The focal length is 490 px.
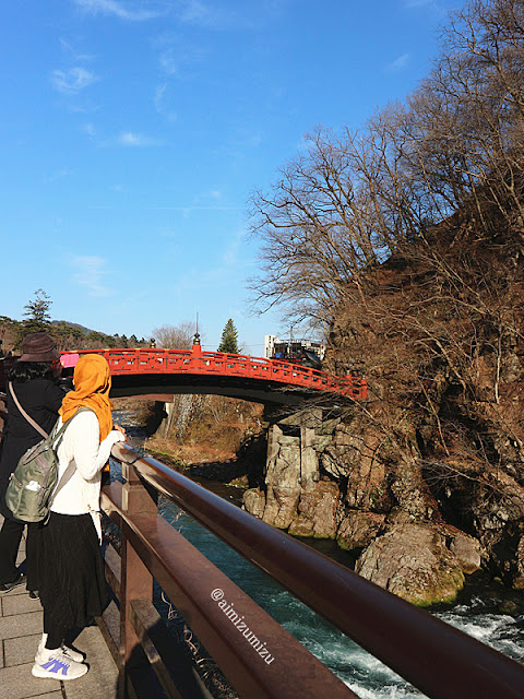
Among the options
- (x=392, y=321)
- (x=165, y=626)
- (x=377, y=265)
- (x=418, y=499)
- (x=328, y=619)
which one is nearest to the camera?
(x=328, y=619)

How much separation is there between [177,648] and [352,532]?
1696 cm

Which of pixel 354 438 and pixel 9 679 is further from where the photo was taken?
pixel 354 438

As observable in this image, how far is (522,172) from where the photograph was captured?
16844 mm

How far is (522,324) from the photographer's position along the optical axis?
1838 centimetres

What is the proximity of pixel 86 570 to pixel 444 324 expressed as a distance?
18.4 m

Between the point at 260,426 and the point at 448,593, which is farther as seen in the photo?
the point at 260,426

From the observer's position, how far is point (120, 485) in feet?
11.2

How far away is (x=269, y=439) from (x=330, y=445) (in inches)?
181

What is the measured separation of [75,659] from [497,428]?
15889mm

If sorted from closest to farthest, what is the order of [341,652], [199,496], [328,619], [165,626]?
[328,619]
[199,496]
[165,626]
[341,652]

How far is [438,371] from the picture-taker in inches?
771

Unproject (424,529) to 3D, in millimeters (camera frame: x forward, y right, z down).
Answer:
(15727, 5165, 5721)

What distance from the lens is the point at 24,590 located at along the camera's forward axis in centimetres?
409

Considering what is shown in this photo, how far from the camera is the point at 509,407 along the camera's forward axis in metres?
16.5

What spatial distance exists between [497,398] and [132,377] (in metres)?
14.4

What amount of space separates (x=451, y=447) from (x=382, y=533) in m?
4.38

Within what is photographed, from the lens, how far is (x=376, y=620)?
0.92 meters

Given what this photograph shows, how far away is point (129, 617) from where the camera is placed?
2428 millimetres

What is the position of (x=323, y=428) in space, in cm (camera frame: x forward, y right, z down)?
(2288, 286, 367)

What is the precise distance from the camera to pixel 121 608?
8.18 ft

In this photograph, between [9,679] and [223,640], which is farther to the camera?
[9,679]

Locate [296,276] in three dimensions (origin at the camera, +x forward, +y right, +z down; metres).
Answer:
(27.53, 1.92, -4.05)
